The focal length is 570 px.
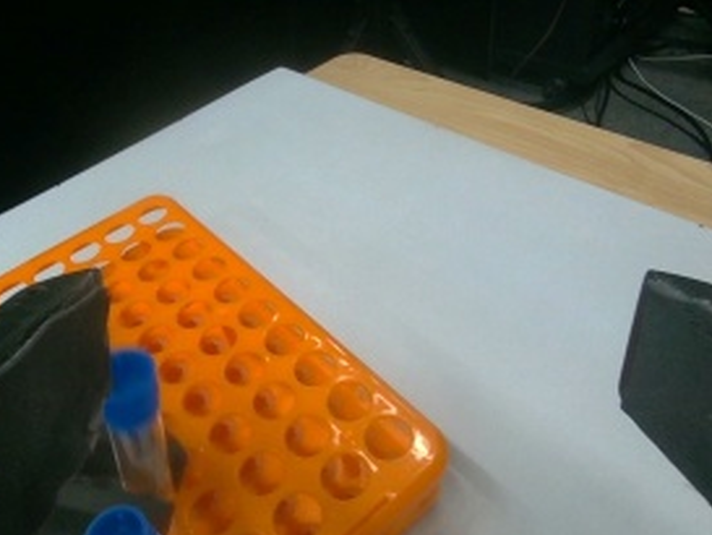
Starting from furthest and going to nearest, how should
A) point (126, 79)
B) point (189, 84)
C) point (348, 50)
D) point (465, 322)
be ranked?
1. point (348, 50)
2. point (189, 84)
3. point (126, 79)
4. point (465, 322)

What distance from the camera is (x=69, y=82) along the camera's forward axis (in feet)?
3.357

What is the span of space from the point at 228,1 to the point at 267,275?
3.663 feet

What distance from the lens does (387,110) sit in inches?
19.40

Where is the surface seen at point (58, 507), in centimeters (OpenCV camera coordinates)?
(-8.3, 6.7, 15.1)

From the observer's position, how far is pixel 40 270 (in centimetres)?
31.3

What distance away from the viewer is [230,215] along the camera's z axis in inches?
16.06

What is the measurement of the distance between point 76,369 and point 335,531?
0.147m

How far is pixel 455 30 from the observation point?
1.488 metres

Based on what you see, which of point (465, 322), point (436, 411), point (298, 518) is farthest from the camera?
point (465, 322)

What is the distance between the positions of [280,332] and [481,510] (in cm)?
11.6

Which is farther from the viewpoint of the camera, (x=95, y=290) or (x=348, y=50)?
(x=348, y=50)

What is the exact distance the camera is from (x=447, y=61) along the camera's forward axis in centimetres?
155.2

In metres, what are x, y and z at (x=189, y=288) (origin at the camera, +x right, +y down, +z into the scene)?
(-0.088, 0.011, 0.290)

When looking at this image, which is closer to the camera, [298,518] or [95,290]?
[95,290]

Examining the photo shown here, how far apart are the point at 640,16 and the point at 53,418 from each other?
2.017 metres

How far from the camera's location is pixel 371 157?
443 mm

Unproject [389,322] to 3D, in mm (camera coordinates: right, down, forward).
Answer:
(18, 31, 325)

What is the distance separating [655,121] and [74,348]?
173.4 cm

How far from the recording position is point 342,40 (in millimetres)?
1550

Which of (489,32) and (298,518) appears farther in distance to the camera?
(489,32)

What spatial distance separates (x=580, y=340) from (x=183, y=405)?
0.665ft

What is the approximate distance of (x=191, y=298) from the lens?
0.922 ft
